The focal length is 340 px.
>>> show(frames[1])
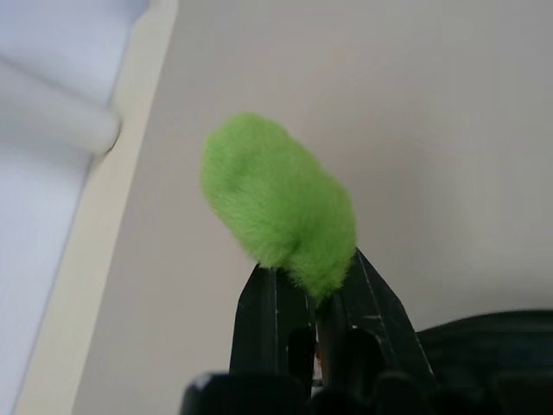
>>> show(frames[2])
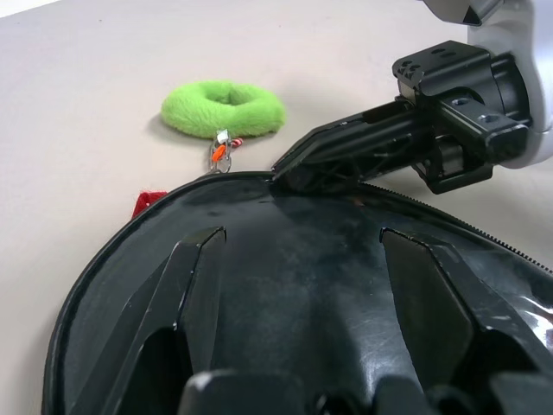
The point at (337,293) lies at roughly 136 millimetres from the camera.
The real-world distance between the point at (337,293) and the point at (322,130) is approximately 75 millimetres.
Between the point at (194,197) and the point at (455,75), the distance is 126 millimetres.
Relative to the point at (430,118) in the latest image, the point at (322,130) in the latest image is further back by 22 millimetres.
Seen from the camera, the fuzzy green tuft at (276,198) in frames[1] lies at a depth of 68 millimetres.
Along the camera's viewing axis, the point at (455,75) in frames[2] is 133 millimetres out.
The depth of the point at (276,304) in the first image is 63 millimetres.
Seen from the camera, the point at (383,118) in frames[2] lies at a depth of 149 millimetres.
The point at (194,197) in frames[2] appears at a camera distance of 168 millimetres.
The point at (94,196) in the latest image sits 182 millimetres from the camera.
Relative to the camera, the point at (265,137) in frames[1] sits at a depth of 76 millimetres.
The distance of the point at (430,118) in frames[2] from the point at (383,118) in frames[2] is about 19 millimetres.
